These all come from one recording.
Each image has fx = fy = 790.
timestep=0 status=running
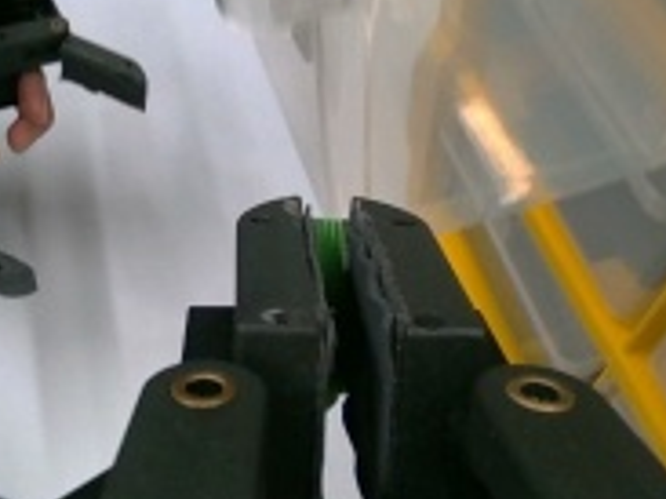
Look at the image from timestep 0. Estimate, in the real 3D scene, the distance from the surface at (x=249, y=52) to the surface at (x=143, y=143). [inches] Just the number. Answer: 3.5
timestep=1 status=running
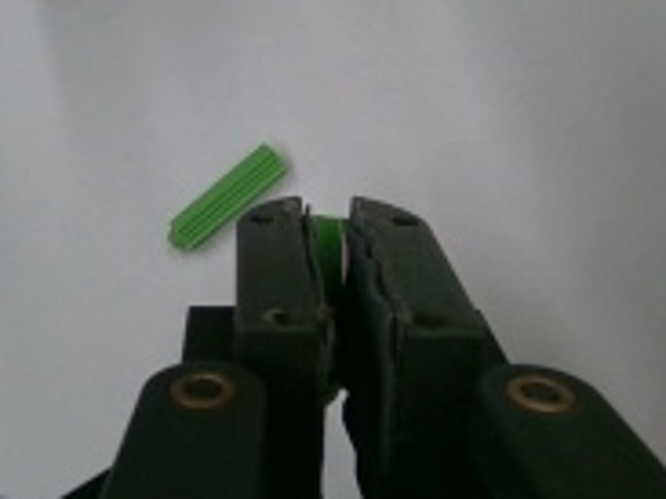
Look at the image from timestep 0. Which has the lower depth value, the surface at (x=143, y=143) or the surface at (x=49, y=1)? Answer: surface at (x=49, y=1)
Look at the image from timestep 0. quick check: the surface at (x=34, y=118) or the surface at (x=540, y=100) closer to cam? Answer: surface at (x=540, y=100)
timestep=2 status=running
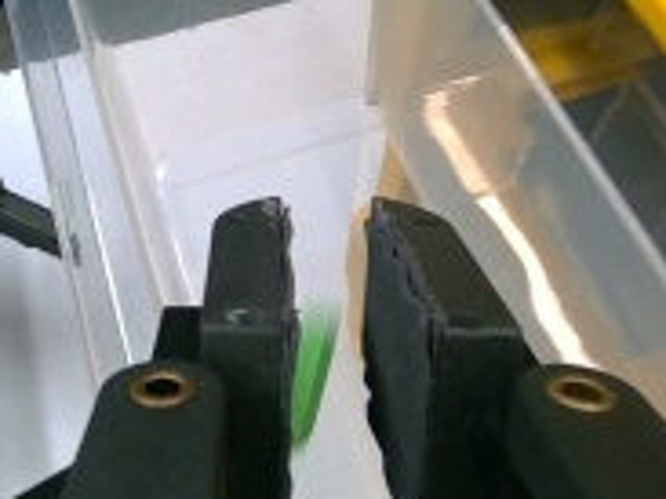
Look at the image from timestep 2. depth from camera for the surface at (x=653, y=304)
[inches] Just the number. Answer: 4.5
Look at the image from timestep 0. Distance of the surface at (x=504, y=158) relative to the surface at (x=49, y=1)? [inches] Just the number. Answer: 9.9
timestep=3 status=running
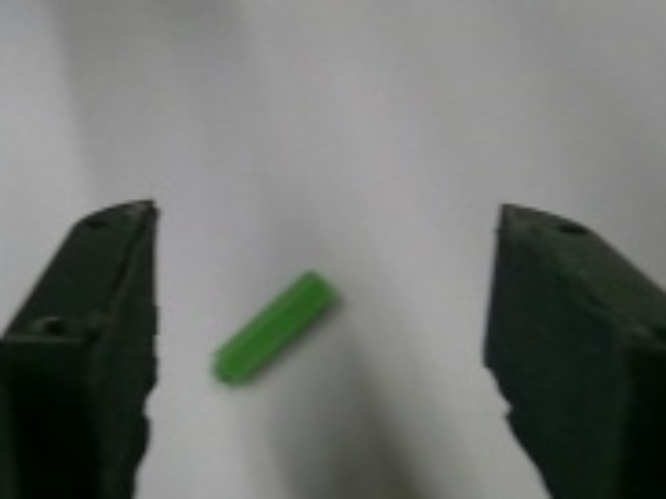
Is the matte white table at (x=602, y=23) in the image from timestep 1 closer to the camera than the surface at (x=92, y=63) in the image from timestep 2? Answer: No.
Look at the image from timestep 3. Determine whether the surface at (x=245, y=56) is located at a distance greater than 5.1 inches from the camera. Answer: Yes.
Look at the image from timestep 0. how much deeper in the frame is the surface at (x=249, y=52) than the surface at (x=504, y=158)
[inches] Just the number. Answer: 12.8
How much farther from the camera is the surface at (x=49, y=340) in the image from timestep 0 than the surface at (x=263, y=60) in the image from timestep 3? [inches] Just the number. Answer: 8.4
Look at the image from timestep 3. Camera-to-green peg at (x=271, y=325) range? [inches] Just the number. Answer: 5.4
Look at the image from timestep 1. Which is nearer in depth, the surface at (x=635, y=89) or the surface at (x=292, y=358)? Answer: surface at (x=292, y=358)
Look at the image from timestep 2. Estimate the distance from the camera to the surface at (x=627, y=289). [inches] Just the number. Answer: 4.7
